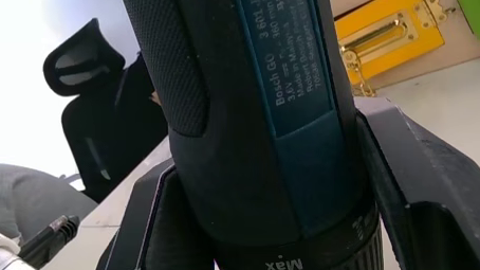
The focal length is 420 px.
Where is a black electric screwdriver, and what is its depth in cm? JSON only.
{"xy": [231, 17], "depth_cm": 5.8}
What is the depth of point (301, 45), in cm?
6.3
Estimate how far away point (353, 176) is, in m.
0.073
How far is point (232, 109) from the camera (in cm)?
6.2
